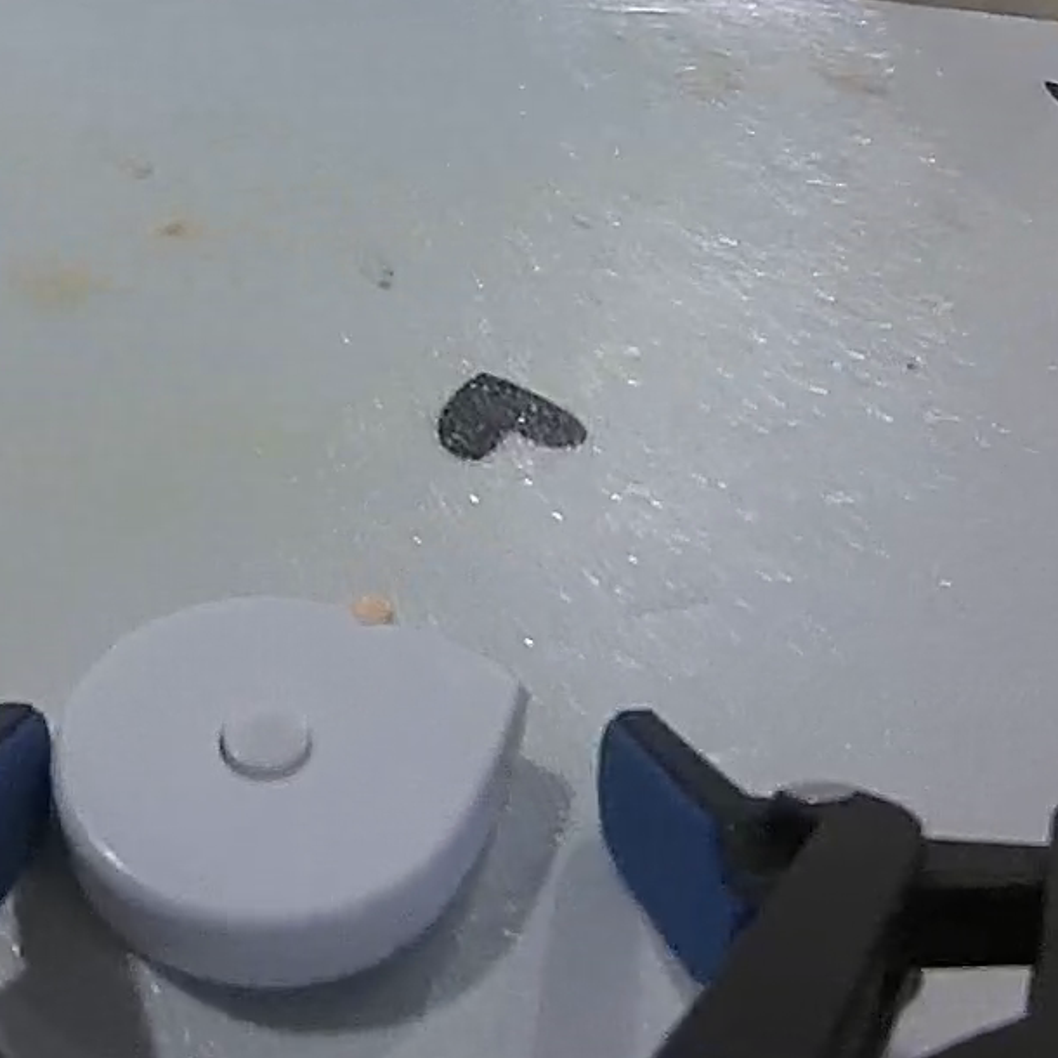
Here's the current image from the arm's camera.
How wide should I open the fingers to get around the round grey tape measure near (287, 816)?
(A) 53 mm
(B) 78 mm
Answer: A
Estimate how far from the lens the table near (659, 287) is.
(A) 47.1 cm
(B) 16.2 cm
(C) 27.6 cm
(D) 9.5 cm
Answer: C
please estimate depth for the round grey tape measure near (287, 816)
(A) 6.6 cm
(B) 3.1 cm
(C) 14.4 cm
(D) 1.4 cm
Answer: C
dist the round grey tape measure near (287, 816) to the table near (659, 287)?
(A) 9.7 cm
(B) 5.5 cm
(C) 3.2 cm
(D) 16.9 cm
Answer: D
